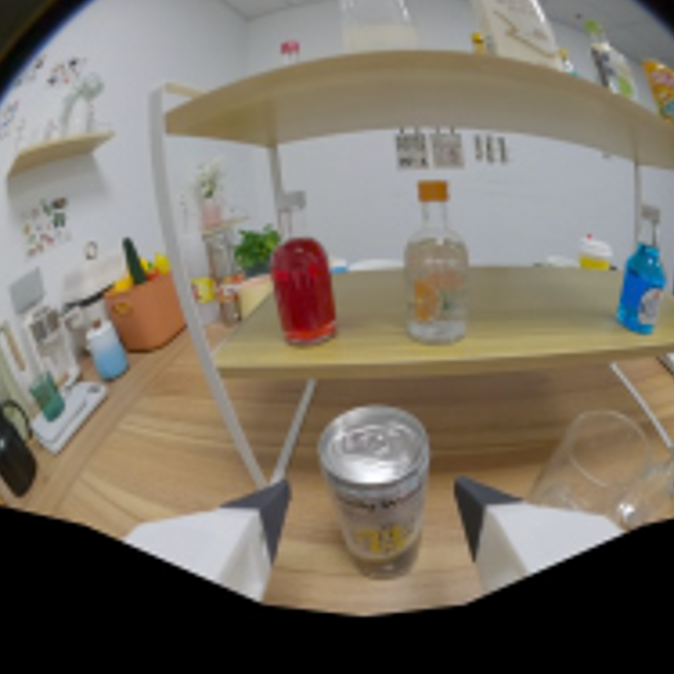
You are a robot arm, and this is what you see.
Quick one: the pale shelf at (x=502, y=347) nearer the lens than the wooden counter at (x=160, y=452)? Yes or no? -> yes
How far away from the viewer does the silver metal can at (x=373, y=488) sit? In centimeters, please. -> 12.6 cm
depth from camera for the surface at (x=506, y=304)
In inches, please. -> 9.0 in
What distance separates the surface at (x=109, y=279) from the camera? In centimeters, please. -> 61.8 cm
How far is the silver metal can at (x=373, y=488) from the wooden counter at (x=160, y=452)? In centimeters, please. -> 34.0 cm
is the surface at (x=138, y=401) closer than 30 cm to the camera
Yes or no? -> no
